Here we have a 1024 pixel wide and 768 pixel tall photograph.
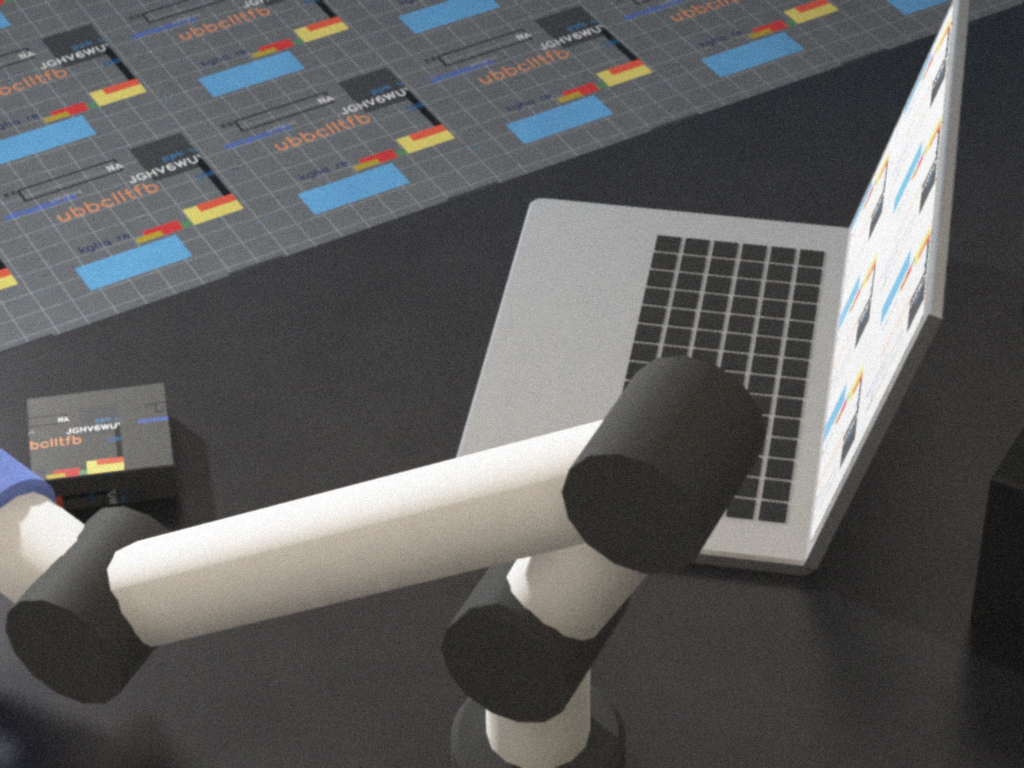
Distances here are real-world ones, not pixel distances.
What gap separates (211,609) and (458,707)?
191 millimetres

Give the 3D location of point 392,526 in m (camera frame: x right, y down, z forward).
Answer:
(-0.057, 0.068, 1.273)

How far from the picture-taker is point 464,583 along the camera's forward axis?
153.3 centimetres

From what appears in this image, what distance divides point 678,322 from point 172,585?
476 mm

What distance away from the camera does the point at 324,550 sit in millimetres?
1290

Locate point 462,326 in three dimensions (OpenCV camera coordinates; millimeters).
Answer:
(-32, -37, 1712)

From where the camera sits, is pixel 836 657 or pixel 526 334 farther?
pixel 526 334

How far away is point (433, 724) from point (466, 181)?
1611 mm

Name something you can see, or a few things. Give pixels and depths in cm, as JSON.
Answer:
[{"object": "laptop", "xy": [747, 315], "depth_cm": 169.9}]

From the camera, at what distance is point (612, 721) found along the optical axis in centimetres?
140.3

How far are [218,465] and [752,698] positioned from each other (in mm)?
367

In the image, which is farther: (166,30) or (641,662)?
(166,30)

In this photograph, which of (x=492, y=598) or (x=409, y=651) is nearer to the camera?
(x=492, y=598)

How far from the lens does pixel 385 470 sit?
160.7cm

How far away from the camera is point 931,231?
57.54 inches

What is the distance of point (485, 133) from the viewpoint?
3078 millimetres

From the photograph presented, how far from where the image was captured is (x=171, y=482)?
1583mm

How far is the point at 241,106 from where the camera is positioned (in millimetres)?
3125
